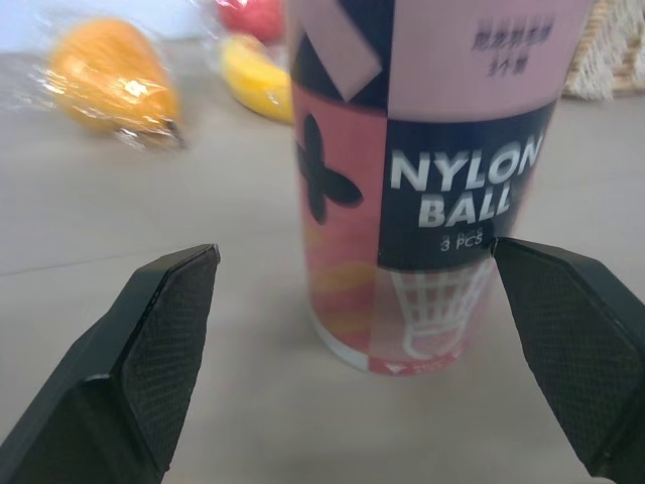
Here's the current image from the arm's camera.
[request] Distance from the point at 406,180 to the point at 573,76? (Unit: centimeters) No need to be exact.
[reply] They're about 28 cm apart.
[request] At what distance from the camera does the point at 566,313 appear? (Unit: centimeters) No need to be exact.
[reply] Approximately 7 cm.
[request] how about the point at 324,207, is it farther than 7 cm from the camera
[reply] Yes.
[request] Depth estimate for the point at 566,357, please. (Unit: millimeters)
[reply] Roughly 70 mm.
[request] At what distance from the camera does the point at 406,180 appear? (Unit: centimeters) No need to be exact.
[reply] About 8 cm from the camera.
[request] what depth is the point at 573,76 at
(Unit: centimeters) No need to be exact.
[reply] Looks like 28 cm.
